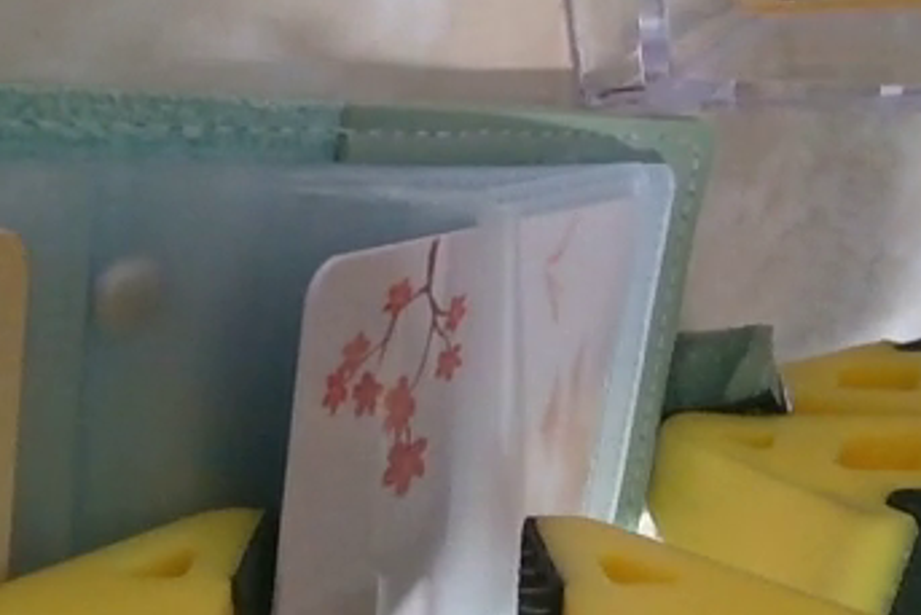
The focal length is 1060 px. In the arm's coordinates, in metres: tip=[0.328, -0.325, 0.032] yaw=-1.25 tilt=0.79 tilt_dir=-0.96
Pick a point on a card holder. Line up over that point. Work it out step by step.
Card holder: at (87, 122)
Spot straight below the gripper: (399, 563)
Offset right in the picture ~ -0.019 m
Offset up in the picture ~ 0.040 m
Picture right, in the arm's axes = (cos(yaw), sin(yaw)) = (cos(-1.25), sin(-1.25)) = (0.315, -0.949)
Picture up, in the arm's axes = (-sin(yaw), cos(yaw)) = (0.949, 0.315)
Move = offset right * picture right + offset up * picture up = -0.019 * (0.315, -0.949) + 0.040 * (0.949, 0.315) = (0.032, 0.031) m
Target = tip + move = (0.328, -0.325) + (0.032, 0.031) = (0.360, -0.294) m
Distance to move = sqrt(0.032**2 + 0.031**2) = 0.045 m
Already lined up (within 0.02 m)? 0.045 >= 0.02, so no
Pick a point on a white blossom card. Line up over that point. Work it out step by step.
White blossom card: at (449, 358)
Spot straight below the gripper: (399, 563)
Offset right in the picture ~ 0.005 m
Offset up in the picture ~ 0.018 m
Picture right, in the arm's axes = (cos(yaw), sin(yaw)) = (cos(-1.25), sin(-1.25)) = (0.315, -0.949)
Picture up, in the arm's axes = (-sin(yaw), cos(yaw)) = (0.949, 0.315)
Move = offset right * picture right + offset up * picture up = 0.005 * (0.315, -0.949) + 0.018 * (0.949, 0.315) = (0.019, 0.001) m
Target = tip + move = (0.328, -0.325) + (0.019, 0.001) = (0.347, -0.324) m
Distance to move = sqrt(0.019**2 + 0.001**2) = 0.019 m
Already lined up (within 0.02 m)? 0.019 < 0.02, so yes
